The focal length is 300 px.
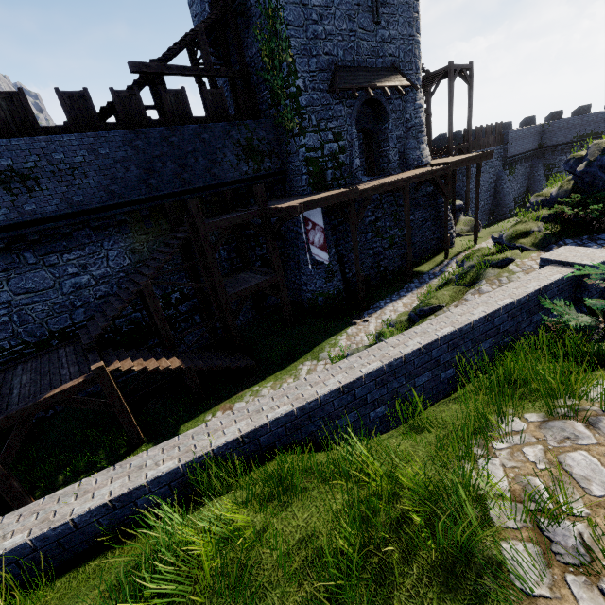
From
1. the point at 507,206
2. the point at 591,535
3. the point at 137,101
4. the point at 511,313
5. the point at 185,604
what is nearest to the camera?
the point at 591,535

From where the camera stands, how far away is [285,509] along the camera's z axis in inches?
115

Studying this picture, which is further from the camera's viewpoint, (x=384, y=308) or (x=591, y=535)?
(x=384, y=308)

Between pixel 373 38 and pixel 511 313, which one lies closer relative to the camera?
pixel 511 313

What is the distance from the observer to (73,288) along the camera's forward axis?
489 inches

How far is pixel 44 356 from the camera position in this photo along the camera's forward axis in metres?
10.7

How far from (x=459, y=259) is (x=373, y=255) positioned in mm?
4744

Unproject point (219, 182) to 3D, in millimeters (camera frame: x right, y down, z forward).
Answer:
(-4067, -5880, 14875)

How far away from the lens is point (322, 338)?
1388cm

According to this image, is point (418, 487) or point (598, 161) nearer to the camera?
point (418, 487)

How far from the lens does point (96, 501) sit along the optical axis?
130 inches

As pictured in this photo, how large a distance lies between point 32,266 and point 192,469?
40.6 ft

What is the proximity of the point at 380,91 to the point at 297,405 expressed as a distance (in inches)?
755

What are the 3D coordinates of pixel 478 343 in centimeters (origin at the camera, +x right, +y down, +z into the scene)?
(315, 74, 541)

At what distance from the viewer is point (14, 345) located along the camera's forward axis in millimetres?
11602

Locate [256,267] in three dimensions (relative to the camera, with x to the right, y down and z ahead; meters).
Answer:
(-2.44, -1.84, 16.12)

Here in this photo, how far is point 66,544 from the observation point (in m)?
3.23

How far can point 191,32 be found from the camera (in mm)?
14141

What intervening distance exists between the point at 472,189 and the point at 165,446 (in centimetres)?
3605

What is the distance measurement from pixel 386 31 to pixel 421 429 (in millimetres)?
20781

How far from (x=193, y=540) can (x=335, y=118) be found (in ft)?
58.5

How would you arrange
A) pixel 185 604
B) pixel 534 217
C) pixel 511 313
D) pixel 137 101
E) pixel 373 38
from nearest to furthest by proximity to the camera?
pixel 185 604 → pixel 511 313 → pixel 137 101 → pixel 534 217 → pixel 373 38

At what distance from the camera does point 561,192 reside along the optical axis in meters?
14.6
